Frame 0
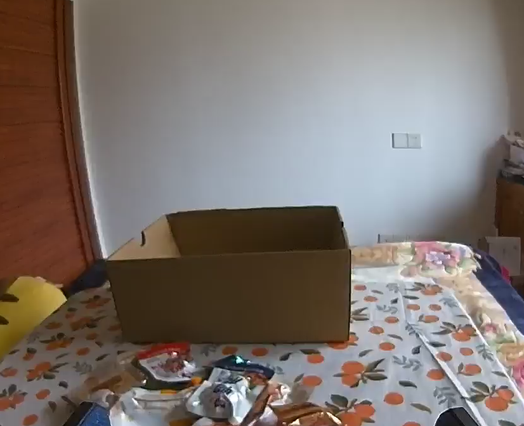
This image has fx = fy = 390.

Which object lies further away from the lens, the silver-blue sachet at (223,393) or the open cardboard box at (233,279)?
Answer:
the open cardboard box
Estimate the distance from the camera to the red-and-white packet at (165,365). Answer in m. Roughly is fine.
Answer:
about 0.4 meters
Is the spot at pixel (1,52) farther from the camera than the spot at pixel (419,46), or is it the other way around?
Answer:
the spot at pixel (419,46)
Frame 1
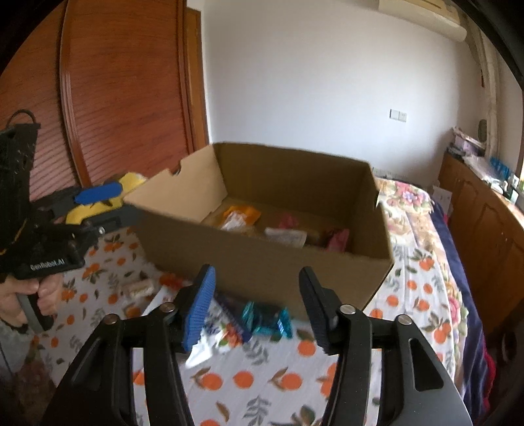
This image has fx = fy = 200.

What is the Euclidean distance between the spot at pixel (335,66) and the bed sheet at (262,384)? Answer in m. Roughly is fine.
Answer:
about 2.0 meters
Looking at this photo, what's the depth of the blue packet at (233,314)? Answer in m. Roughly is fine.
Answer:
about 0.2 meters
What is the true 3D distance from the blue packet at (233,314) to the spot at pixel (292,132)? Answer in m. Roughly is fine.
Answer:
about 1.9 meters
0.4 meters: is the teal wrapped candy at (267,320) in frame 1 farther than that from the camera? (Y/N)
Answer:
N
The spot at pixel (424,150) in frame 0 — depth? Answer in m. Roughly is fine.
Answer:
about 2.1 meters
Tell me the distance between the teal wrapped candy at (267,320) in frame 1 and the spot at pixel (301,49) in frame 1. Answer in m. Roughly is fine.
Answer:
about 2.0 meters
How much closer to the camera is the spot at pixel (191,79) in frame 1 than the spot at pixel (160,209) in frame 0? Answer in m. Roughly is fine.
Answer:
0.8 meters
